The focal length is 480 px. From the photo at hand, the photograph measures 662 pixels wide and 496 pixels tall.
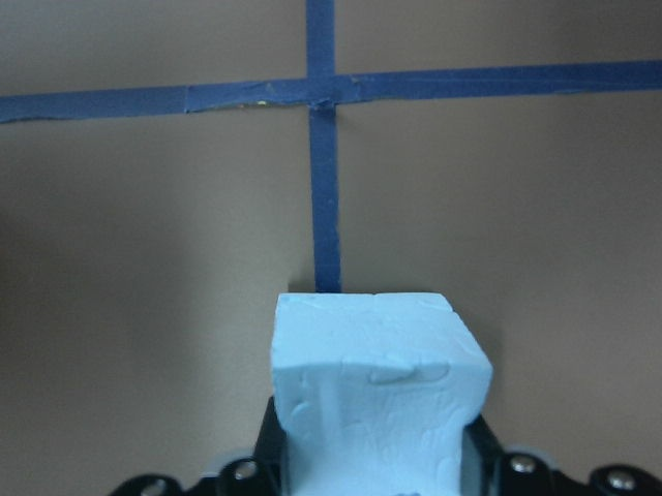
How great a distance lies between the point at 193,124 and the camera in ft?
0.586

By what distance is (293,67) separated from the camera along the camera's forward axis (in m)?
0.174

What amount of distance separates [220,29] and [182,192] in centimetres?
6.1

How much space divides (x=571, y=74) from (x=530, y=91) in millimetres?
15

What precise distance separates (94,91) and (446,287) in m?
0.151

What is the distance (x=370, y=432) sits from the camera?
0.128 m

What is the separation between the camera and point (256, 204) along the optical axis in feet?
0.598

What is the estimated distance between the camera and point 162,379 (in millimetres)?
196

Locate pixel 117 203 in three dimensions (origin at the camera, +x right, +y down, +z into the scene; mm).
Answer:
(-83, -17, 185)

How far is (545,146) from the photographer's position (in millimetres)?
174

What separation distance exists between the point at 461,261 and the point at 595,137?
6.5cm

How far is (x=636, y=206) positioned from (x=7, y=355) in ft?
0.832

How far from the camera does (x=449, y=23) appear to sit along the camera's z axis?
16.9 centimetres

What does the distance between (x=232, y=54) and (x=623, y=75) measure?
13.9 centimetres

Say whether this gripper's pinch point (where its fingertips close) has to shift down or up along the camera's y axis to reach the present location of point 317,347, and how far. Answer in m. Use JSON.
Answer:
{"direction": "up", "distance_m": 0.031}

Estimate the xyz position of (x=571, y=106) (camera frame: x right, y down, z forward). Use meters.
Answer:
(0.085, -0.050, 0.171)

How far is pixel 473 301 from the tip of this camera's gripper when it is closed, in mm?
61

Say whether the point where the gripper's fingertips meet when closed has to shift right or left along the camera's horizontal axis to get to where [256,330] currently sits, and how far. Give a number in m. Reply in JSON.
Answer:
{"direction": "left", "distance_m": 0.042}

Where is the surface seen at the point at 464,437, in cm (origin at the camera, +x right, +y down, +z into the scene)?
(3.5, 5.0, 12.7)

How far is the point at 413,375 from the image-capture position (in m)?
0.124

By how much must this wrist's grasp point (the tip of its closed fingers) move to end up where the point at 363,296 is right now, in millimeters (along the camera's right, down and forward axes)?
(-1, -40, 18)

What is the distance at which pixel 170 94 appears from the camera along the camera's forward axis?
0.177 metres
